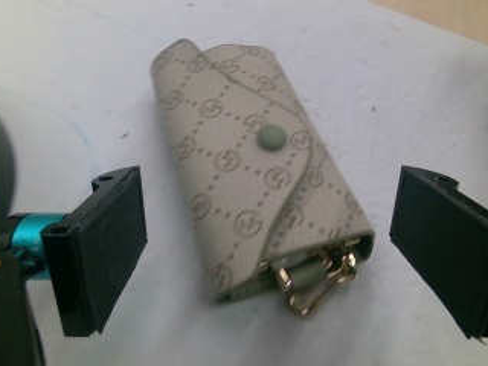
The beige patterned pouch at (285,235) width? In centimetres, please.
Around 5.6 cm, I'd say.
